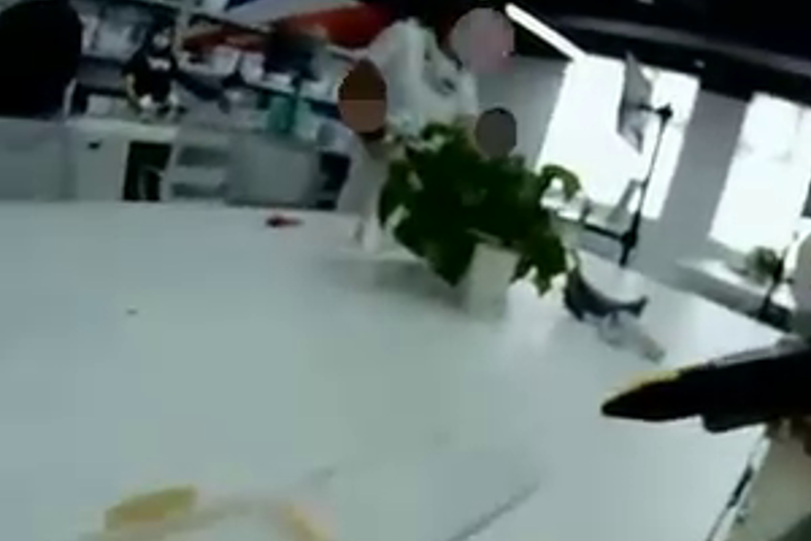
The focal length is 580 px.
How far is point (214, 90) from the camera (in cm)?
411.4
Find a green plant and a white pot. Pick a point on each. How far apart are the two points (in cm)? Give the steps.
Green plant: pixel (450, 198), depth ≈ 89.9 cm
White pot: pixel (490, 271), depth ≈ 92.6 cm
Offset in the image plane ≈ 13.2 cm
Depth offset = 92.6 − 89.9 = 2.7 cm
Total distance = √(offset in the image plane² + depth offset²) = √(13.2² + 2.7²) = 13.5 cm
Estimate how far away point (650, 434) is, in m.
0.676
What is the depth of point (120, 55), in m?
3.622
